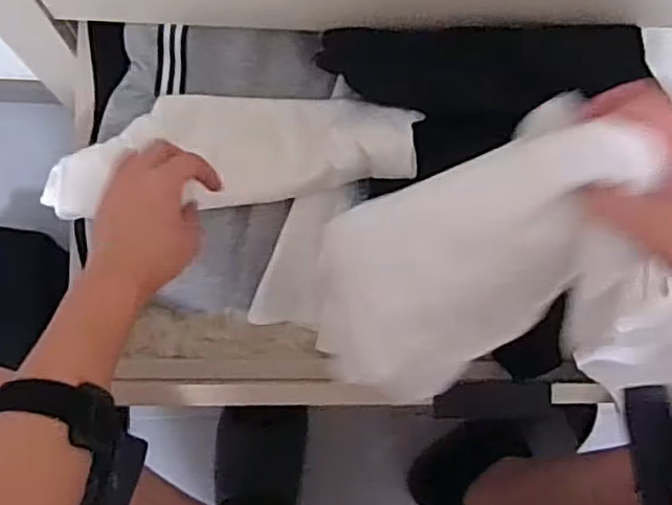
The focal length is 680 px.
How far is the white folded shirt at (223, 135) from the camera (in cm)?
58.5
